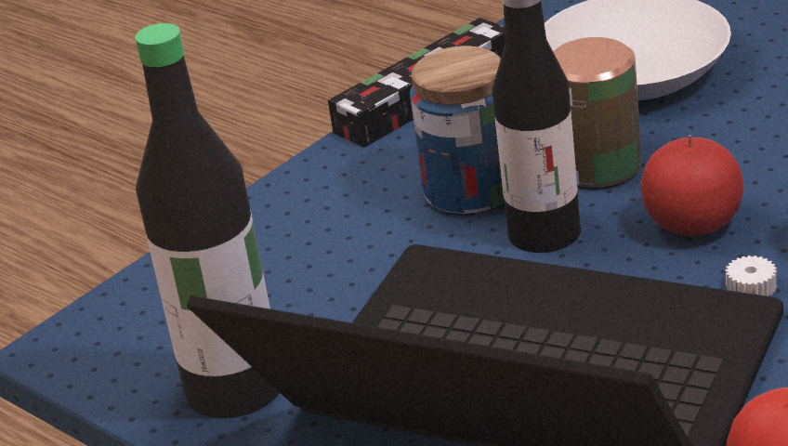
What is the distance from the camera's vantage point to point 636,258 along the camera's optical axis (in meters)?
1.473

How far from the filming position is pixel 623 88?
59.77 inches

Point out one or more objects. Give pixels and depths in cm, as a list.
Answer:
- bottle (197, 232): 127.8 cm
- gear (752, 276): 140.8 cm

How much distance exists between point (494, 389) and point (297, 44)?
229.0 cm

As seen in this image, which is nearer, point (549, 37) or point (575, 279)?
point (575, 279)

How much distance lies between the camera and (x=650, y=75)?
1708mm

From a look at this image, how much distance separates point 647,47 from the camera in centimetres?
175.2

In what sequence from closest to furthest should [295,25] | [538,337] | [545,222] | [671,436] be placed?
[671,436]
[538,337]
[545,222]
[295,25]

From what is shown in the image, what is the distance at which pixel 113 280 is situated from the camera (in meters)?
1.542

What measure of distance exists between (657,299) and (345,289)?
0.832 ft

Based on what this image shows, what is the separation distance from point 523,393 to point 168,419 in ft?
1.092

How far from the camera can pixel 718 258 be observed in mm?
1459

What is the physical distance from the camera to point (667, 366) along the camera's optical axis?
133.5 centimetres

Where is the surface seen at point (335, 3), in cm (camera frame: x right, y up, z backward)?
(-11.1, 41.9, -352.7)

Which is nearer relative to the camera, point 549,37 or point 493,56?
point 493,56

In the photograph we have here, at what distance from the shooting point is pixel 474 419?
1.249 meters

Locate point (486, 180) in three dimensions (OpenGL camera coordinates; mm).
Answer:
(77, 35, -1534)

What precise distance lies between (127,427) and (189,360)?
0.247 feet
